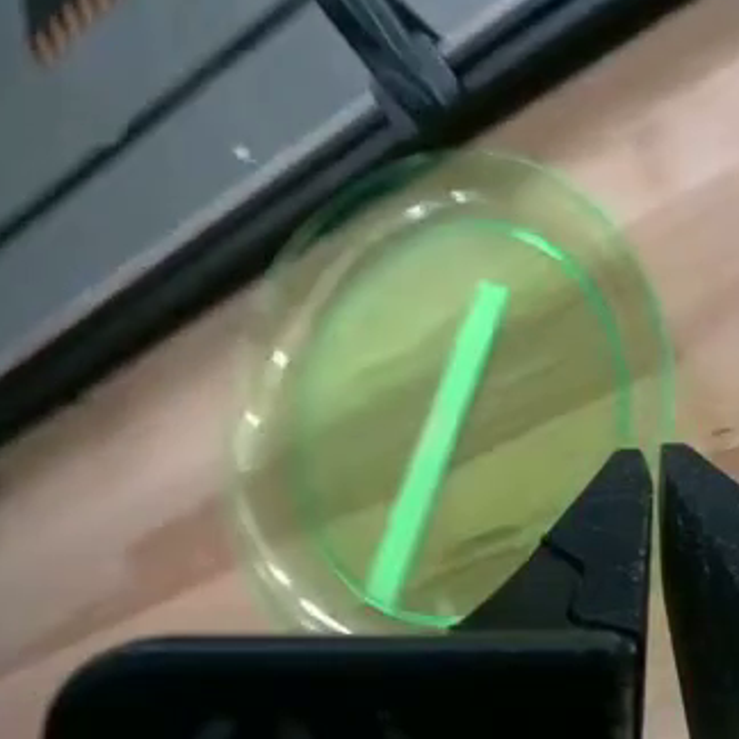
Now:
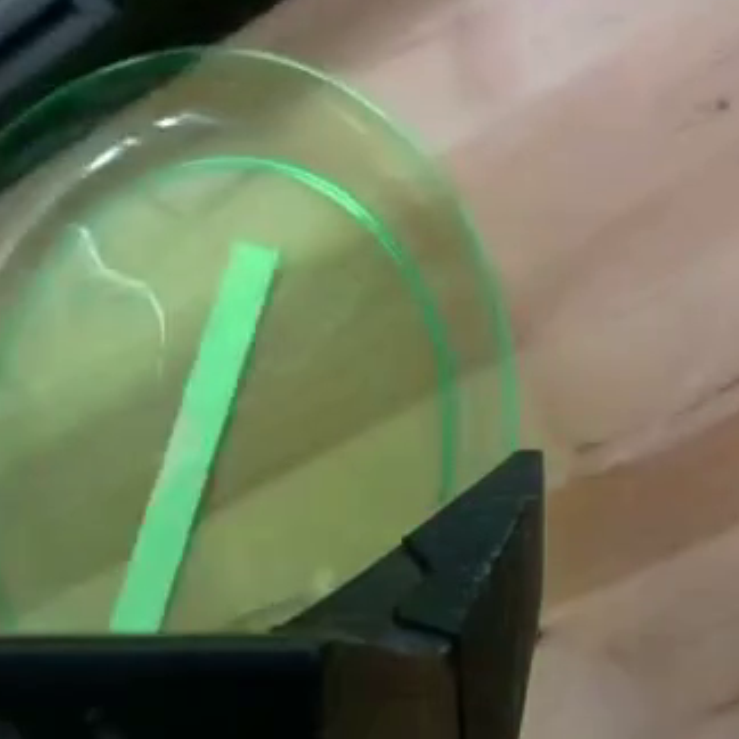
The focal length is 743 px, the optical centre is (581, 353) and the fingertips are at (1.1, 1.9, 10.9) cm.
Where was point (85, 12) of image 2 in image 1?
[395, 125]
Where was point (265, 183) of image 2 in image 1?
[501, 241]
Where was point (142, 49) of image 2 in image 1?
[427, 147]
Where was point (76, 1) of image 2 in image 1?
[390, 118]
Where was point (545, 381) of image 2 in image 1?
[693, 385]
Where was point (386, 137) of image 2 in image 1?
[586, 213]
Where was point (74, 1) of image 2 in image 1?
[388, 118]
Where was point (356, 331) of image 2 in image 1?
[561, 346]
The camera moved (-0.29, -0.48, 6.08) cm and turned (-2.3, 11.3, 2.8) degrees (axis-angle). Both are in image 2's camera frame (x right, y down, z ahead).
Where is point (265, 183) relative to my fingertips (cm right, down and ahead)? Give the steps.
In image 1: (501, 241)
Lens distortion: small
Corrected for the turn = (501, 241) rotated by (2.3, -11.3, -2.8) degrees = (340, 213)
Disparity in x = 340 - 265 = 75 px
Pixels from centre = 340 - 581 = -241 px
Depth = (focal length × move right - pixels from centre × move ahead) / disparity = (743 × (-0.29) - (-241) × 6.08) / 75 = (-215.47 - (-1465.28)) / 75 = 1249.81 / 75 = 16.7 cm
Right of the camera = (x - centre x) × depth / focal length = (265 - 581) × 16.7 / 743 = -7.1 cm
Down from the camera = (y - centre y) × depth / focal length = (183 - 353) × 16.7 / 743 = -3.8 cm
Offset = (right, down, depth) - fingertips = (-7.1, -3.8, 16.7) - (1.1, 1.9, 10.9) = (-8.2, -5.7, 5.8) cm
Is that point where the fingertips would close? no
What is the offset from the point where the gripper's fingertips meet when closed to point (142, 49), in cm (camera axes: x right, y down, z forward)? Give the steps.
In image 1: (427, 147)
Lens distortion: small
Corrected for the turn = (427, 147) rotated by (2.3, -11.3, -2.8) degrees = (251, 112)
Disparity in x = 251 - 142 = 109 px
Pixels from centre = 251 - 581 = -330 px
Depth = (focal length × move right - pixels from centre × move ahead) / disparity = (743 × (-0.29) - (-330) × 6.08) / 109 = (-215.47 - (-2006.4)) / 109 = 1790.93 / 109 = 16.4 cm
Right of the camera ≈ -9.8 cm
Down from the camera ≈ -6.8 cm
Offset = (right, down, depth) - fingertips = (-9.8, -6.8, 16.4) - (1.1, 1.9, 10.9) = (-10.9, -8.7, 5.5) cm
Is that point where the fingertips would close? no
